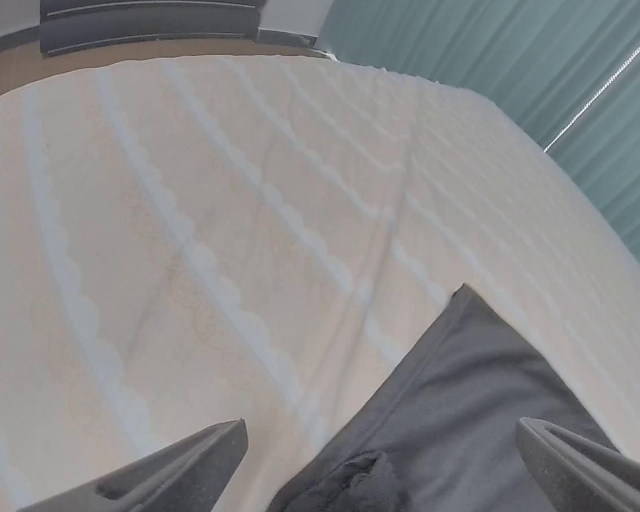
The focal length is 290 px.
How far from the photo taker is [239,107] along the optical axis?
295 mm

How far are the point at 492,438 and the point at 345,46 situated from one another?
227.5 cm

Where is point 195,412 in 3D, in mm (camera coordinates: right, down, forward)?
(-64, 75, 131)

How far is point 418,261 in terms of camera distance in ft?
0.812

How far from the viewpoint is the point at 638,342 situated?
0.348 meters

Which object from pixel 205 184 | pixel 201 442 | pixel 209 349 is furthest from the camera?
pixel 205 184

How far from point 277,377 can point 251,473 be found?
0.052 metres

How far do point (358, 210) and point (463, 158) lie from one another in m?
0.301

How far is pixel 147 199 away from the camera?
0.637ft

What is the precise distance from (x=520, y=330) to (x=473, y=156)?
14.05 inches

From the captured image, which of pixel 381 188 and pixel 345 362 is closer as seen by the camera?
pixel 345 362

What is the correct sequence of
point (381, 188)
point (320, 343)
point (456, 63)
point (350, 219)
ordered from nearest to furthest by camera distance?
point (320, 343)
point (350, 219)
point (381, 188)
point (456, 63)

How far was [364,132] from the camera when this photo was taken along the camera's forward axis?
13.89 inches

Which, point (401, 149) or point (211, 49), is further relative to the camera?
point (211, 49)

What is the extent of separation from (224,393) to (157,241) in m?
0.103

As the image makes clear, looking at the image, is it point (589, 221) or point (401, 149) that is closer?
point (401, 149)

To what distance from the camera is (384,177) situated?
0.305 m

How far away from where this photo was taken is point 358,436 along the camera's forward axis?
147mm

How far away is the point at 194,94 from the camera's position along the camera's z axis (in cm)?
28.3

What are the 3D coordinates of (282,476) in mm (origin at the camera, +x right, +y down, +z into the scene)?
(-23, 107, 123)

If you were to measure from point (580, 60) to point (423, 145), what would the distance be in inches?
51.92

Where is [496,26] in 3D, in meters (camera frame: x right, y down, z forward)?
(0.809, -1.182, 1.085)

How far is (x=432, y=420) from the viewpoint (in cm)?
16.2
